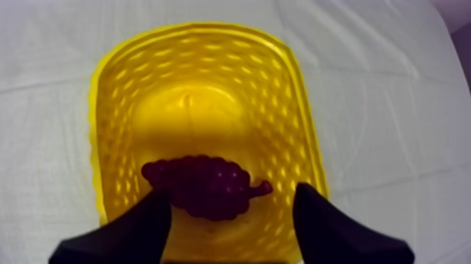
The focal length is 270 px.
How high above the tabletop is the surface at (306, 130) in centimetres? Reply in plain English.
It's 9.0 cm up.
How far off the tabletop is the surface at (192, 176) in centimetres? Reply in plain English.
It's 3.9 cm up.
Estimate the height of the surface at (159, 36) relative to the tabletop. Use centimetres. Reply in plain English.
It's 9.8 cm up.
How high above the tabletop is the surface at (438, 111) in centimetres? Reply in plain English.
Its height is 0.0 cm.
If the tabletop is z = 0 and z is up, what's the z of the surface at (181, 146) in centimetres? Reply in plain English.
Its height is 0.0 cm.
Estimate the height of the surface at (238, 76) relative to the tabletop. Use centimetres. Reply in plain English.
It's 3.0 cm up.
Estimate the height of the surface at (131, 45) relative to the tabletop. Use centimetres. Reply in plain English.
It's 10.1 cm up.
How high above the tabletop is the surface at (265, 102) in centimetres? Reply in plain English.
Its height is 3.8 cm.
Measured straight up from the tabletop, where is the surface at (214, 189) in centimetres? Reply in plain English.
It's 4.3 cm up.
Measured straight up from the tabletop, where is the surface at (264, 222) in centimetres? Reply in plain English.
It's 2.5 cm up.
